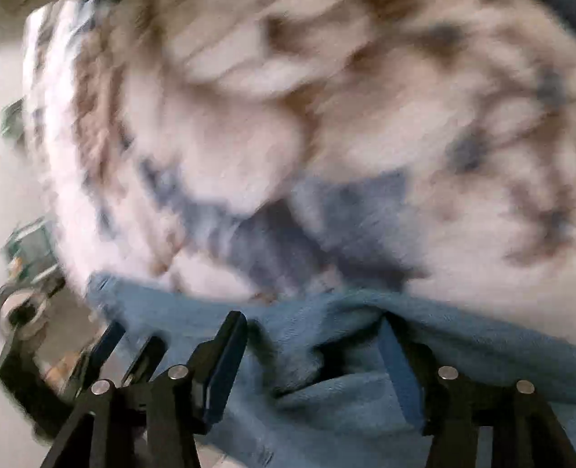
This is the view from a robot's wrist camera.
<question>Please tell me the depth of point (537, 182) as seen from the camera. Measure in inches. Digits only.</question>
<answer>3.4</answer>
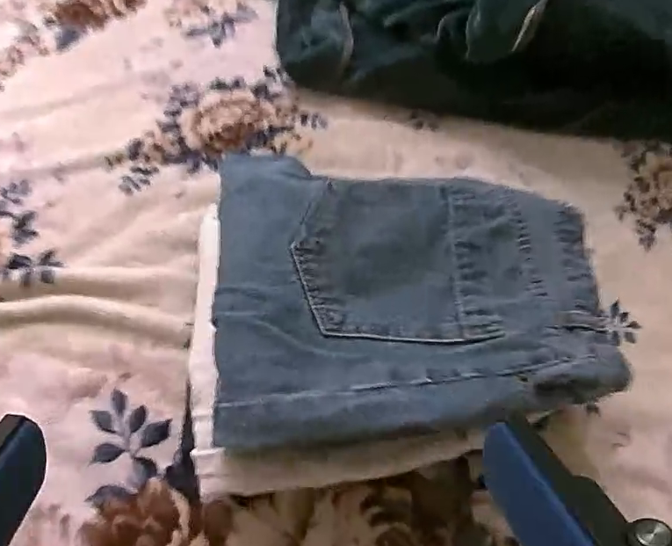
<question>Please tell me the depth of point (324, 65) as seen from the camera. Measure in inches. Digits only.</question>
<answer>24.5</answer>
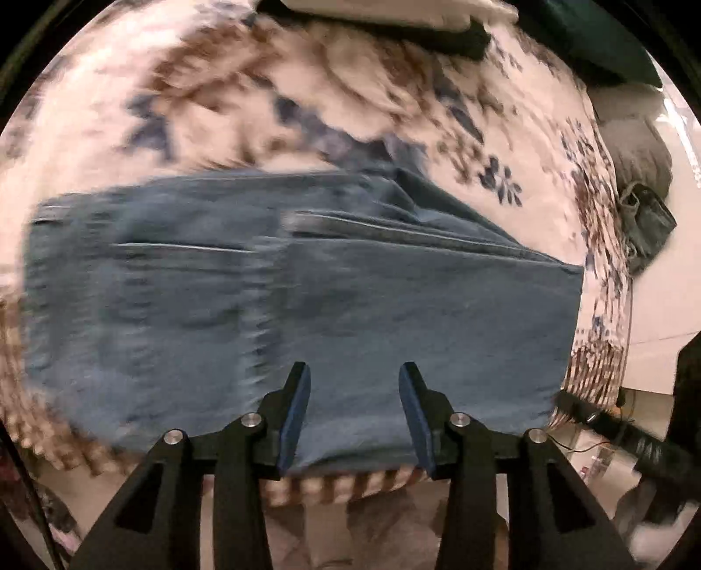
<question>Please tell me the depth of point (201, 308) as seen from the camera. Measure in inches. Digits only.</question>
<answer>5.1</answer>
